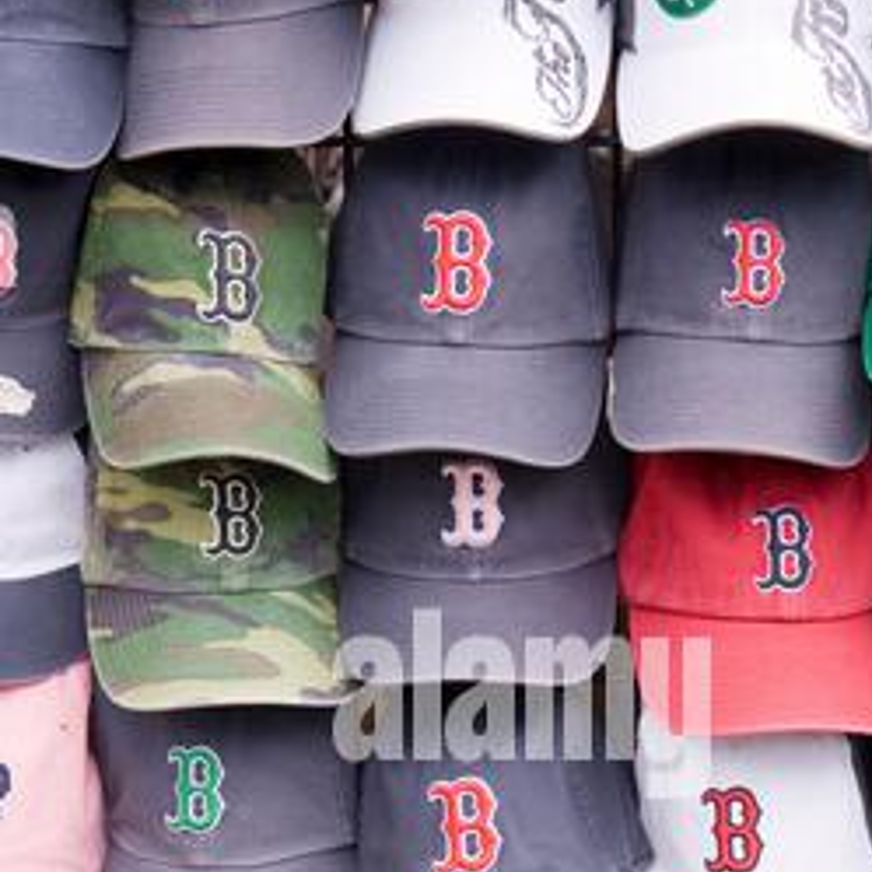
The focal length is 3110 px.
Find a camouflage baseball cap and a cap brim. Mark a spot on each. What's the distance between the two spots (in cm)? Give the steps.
Camouflage baseball cap: pixel (204, 313), depth ≈ 193.0 cm
Cap brim: pixel (464, 400), depth ≈ 191.4 cm
Offset across the image ≈ 17.1 cm
Depth offset = 193.0 - 191.4 = 1.6 cm
Total distance = sqrt(offset across the image^2 + depth offset^2) = sqrt(17.1^2 + 1.6^2) = 17.2 cm
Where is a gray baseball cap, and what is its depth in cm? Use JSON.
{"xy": [747, 299], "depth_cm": 192.1}
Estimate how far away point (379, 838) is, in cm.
202.0
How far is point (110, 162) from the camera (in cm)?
195.4
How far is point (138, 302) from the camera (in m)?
1.934
